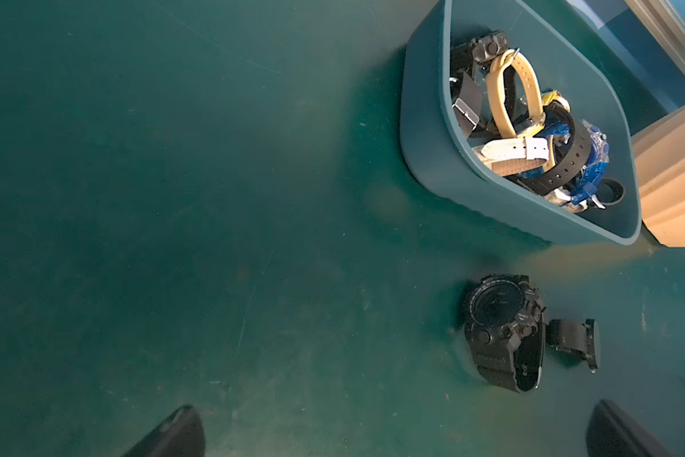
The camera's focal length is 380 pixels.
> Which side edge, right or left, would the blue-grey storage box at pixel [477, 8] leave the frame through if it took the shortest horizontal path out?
right
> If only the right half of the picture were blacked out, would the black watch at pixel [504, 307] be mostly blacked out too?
yes
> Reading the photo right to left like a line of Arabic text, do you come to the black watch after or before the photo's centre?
before
